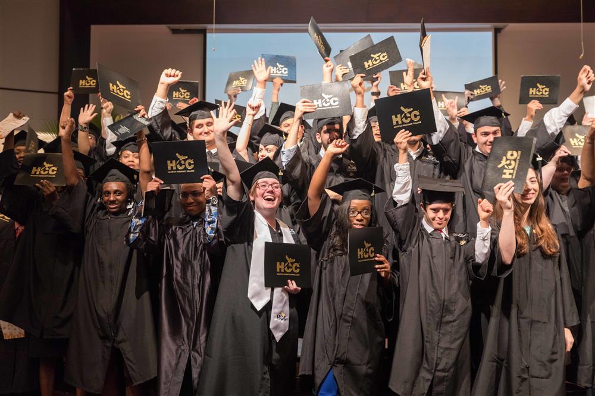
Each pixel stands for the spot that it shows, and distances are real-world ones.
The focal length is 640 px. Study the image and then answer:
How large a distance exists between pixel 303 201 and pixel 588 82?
2.39m

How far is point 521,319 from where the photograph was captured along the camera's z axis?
4.14 m

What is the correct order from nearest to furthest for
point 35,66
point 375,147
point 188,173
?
point 188,173, point 375,147, point 35,66

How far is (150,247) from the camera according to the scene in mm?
4281

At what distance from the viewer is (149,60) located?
8.70 m

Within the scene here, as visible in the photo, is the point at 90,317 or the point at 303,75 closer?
the point at 90,317

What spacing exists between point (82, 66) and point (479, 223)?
6.19 meters

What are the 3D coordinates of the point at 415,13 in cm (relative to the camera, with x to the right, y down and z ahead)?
(146, -229, 800)

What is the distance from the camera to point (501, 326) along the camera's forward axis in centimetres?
414

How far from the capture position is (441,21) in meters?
8.07

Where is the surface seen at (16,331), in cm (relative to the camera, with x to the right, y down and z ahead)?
(-215, 103, 494)

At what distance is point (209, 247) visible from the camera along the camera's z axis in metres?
4.17

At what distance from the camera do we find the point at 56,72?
27.1 feet

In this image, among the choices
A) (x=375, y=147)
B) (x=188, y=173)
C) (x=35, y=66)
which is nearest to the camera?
(x=188, y=173)

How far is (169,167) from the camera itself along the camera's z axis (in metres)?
4.14

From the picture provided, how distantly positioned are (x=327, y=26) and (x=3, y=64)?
159 inches

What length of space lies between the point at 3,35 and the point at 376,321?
241 inches

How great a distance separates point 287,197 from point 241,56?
4027 millimetres

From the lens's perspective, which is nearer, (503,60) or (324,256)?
(324,256)

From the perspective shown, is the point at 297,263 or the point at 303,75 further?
the point at 303,75

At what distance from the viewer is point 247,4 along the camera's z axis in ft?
26.5

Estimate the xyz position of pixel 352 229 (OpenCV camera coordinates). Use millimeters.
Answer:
(346, 200, 4043)

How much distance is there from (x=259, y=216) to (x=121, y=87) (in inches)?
64.7
